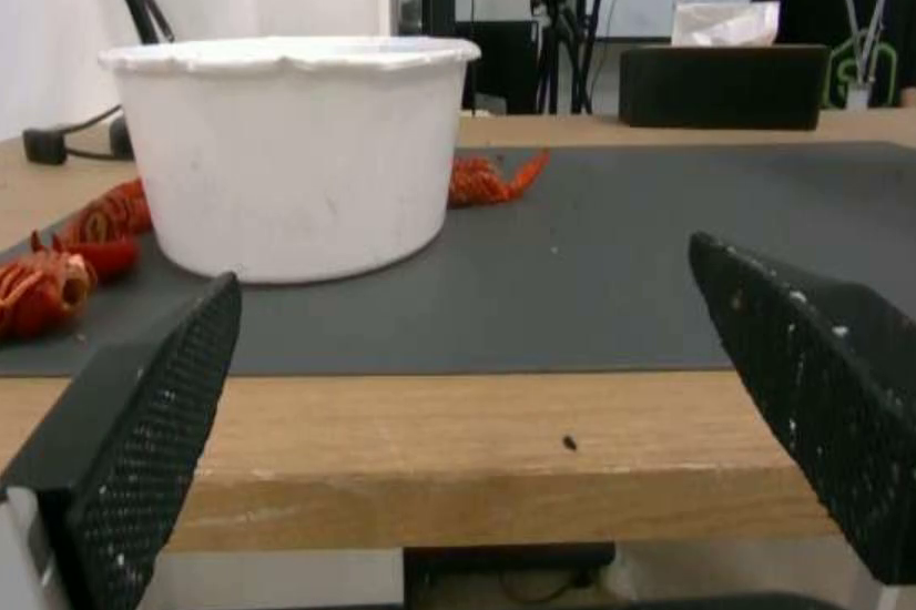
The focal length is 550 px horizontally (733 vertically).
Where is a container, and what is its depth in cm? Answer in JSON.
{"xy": [293, 155], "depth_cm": 25.9}
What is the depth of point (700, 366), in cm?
21.5
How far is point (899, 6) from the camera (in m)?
1.730
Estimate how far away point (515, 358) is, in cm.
22.4
